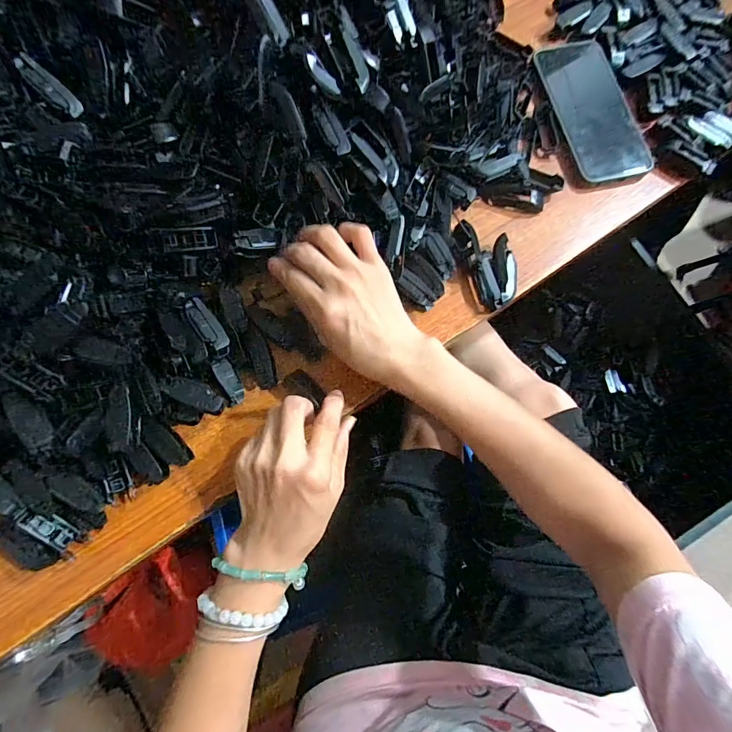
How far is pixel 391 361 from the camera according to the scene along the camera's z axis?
0.281 meters

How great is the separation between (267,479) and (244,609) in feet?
0.294

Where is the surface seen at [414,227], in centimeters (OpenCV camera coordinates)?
(4.2, -11.9, 33.8)

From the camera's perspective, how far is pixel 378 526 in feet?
1.545

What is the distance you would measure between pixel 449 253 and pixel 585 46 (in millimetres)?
305

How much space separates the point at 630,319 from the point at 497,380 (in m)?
0.442

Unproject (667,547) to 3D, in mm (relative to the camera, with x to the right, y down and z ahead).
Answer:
(203, 122, 265)

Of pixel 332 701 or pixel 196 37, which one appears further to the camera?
pixel 332 701

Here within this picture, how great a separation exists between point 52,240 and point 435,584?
0.465 m

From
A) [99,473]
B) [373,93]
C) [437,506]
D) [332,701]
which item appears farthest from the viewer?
[437,506]

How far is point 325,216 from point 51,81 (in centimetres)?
24.7

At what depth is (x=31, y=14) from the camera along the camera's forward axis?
1.036 ft

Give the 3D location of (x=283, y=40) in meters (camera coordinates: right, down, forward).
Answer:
(-0.063, -0.247, 0.297)

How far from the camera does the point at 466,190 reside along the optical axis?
36.9 cm

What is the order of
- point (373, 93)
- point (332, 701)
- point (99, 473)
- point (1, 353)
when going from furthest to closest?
point (332, 701)
point (373, 93)
point (99, 473)
point (1, 353)

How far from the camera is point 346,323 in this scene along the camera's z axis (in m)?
0.266

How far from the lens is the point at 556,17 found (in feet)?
1.434

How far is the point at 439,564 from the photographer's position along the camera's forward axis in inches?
17.03

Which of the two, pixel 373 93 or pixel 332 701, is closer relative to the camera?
pixel 373 93

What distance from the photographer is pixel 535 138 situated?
398 mm

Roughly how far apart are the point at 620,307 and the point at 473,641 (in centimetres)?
62.6

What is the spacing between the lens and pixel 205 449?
1.030ft
